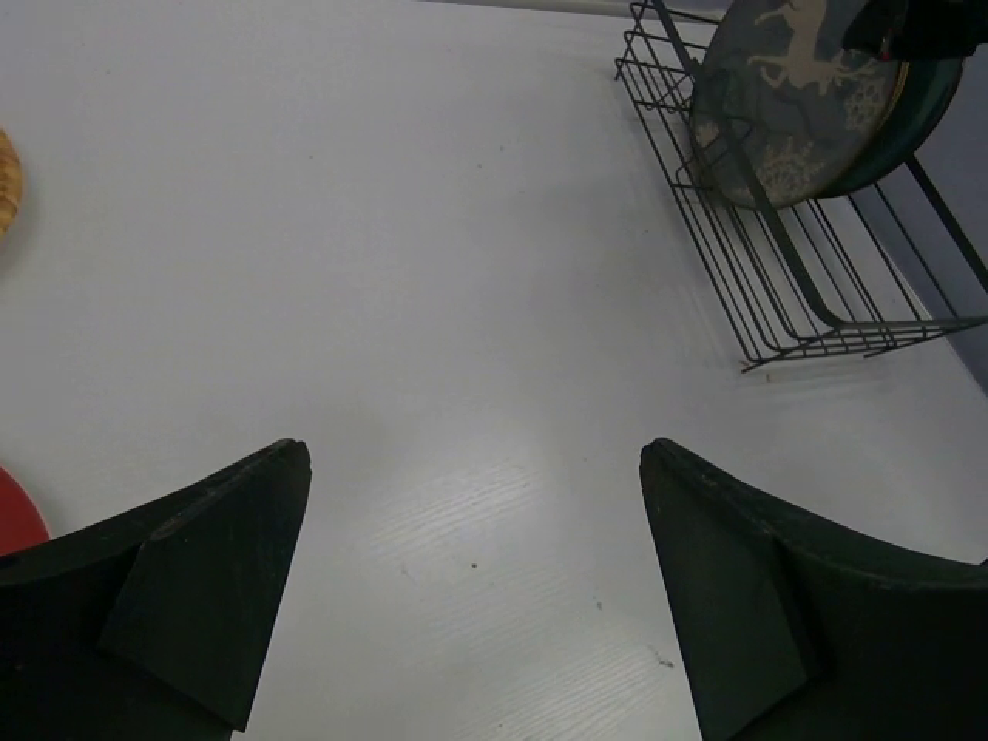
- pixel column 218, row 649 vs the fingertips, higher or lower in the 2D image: lower
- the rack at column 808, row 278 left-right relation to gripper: right
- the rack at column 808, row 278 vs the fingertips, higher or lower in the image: higher
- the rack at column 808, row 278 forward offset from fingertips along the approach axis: 28 cm
